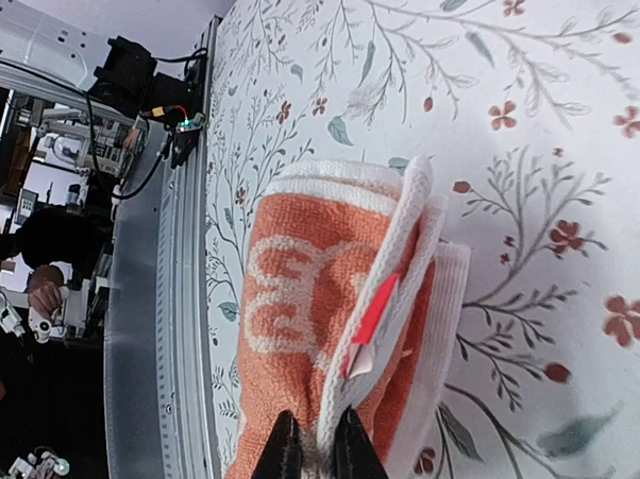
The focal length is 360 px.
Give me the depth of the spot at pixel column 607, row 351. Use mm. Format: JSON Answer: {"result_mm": 87}
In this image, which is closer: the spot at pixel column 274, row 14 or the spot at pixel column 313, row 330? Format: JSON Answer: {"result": "spot at pixel column 313, row 330"}
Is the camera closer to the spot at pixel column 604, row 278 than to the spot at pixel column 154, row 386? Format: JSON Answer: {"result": true}
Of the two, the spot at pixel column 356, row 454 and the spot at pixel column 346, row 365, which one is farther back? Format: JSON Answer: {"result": "spot at pixel column 346, row 365"}
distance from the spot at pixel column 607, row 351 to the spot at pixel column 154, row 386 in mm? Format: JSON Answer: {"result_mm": 422}
